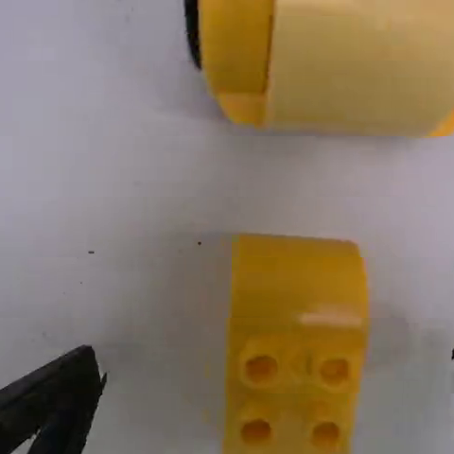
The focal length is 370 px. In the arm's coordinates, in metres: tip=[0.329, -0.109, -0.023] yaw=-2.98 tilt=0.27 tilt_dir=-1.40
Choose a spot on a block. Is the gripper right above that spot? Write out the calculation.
Block: at (297, 331)
Going straight down, the gripper lands at: (279, 364)
Gap right in the picture ≈ 0.004 m
Gap up in the picture ≈ 0.014 m
Picture right, in the arm's axes = (cos(yaw), sin(yaw)) = (cos(-2.98), sin(-2.98)) = (-0.987, -0.161)
Picture up, in the arm's axes = (-sin(yaw), cos(yaw)) = (0.161, -0.987)
Move = gap right × picture right + gap up × picture up = 0.004 × (-0.987, -0.161) + 0.014 × (0.161, -0.987) = (-0.002, -0.014) m
Goal = tip + move = (0.329, -0.109) + (-0.002, -0.014) = (0.327, -0.123) m
Distance to move = √((-0.002)² + (-0.014)²) = 0.014 m
Lined up (within 0.02 m)? 0.014 < 0.02, so yes
